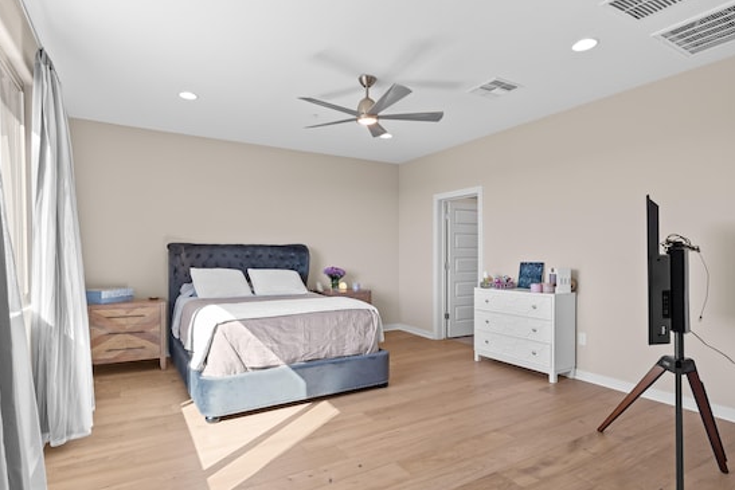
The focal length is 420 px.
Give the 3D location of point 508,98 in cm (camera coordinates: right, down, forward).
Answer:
(128, -133, 387)

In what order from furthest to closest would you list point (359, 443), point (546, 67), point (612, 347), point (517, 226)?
point (517, 226)
point (612, 347)
point (546, 67)
point (359, 443)

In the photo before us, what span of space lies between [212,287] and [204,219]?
102 centimetres

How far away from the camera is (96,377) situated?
403 cm

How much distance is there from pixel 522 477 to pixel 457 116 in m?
3.31

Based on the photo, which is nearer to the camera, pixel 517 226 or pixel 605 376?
pixel 605 376

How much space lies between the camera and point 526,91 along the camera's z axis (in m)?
3.72

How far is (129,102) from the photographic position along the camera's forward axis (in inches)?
154

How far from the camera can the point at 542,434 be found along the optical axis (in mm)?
2850

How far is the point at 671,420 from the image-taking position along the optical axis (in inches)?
121

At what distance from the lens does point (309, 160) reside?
583 cm

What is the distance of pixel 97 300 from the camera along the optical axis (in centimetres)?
407

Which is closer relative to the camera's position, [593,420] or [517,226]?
[593,420]

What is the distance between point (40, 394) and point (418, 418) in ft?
8.10

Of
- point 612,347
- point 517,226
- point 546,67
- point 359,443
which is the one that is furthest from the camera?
point 517,226

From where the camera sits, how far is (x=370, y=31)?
2699 mm

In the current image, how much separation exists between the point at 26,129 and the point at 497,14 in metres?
3.35

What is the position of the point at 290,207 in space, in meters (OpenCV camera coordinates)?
(-1.04, -0.51, 5.66)

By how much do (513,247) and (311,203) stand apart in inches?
107

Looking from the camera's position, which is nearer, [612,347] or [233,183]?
[612,347]

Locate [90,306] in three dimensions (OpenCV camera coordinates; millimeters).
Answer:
(-2674, 597, 3969)

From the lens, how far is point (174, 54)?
298 cm

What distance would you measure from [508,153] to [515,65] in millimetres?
1715
